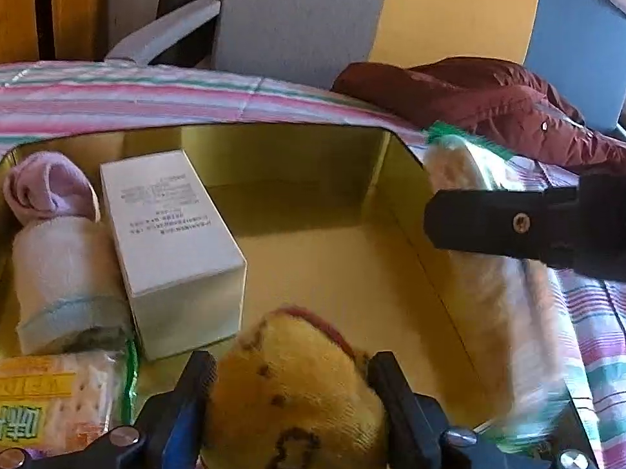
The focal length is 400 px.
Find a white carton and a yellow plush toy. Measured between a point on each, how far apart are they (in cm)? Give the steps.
White carton: pixel (184, 265), depth ≈ 15.7 cm
Yellow plush toy: pixel (294, 417), depth ≈ 8.1 cm
Gap across the image ≈ 5.4 cm
Depth gap = 15.7 − 8.1 = 7.6 cm
Straight-line distance = √(gap across the image² + depth gap²) = √(5.4² + 7.6²) = 9.3 cm
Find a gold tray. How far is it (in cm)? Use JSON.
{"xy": [320, 207], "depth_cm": 27.9}
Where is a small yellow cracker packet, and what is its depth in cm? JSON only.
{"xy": [51, 405], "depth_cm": 12.2}
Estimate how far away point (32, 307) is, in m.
0.14
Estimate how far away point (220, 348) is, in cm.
19.1
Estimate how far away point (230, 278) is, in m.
0.17
